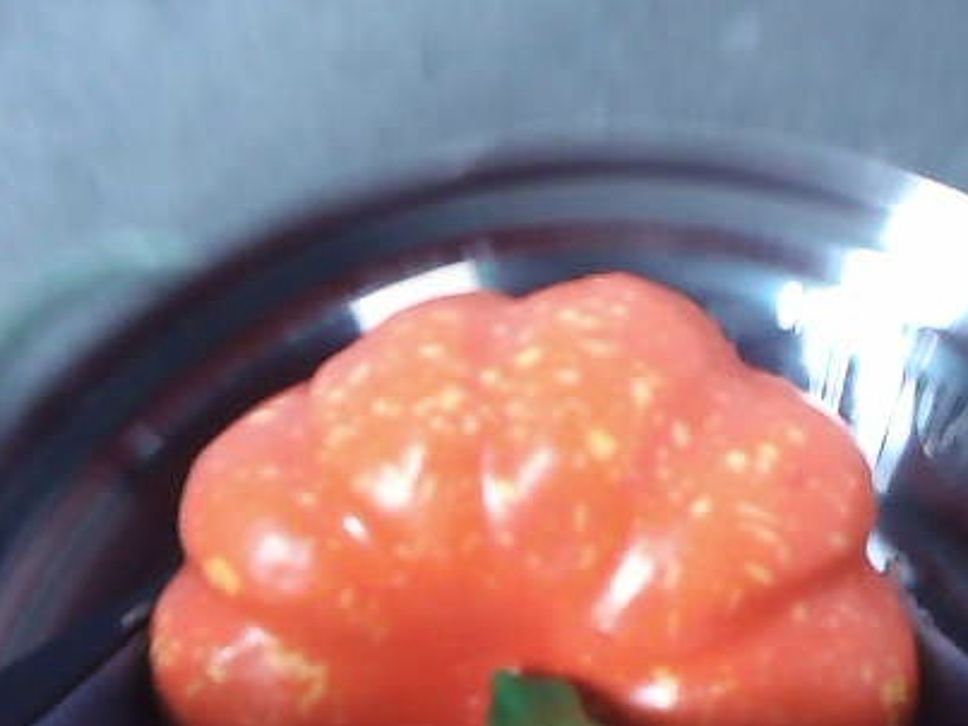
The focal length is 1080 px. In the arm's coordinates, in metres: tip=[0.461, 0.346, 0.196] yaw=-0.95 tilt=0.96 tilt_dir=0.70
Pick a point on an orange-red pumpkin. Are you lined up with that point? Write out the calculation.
Orange-red pumpkin: pixel (539, 568)
Going straight down, the gripper lands at: (532, 602)
Gap right in the picture ≈ 0.004 m
Gap up in the picture ≈ -0.010 m, ignoring height (the point only appears above the landing spot because of the viewpoint)
Picture right, in the arm's axes = (cos(yaw), sin(yaw)) = (cos(-0.95), sin(-0.95)) = (0.582, -0.813)
Picture up, in the arm's axes = (-sin(yaw), cos(yaw)) = (0.813, 0.582)
Move = gap right × picture right + gap up × picture up = 0.004 × (0.582, -0.813) + (-0.010) × (0.813, 0.582) = (-0.006, -0.009) m
Target = tip + move = (0.461, 0.346) + (-0.006, -0.009) = (0.455, 0.337) m
Length of the move = √((-0.006)² + (-0.009)²) = 0.011 m
Lined up (within 0.02 m)? 0.011 < 0.02, so yes
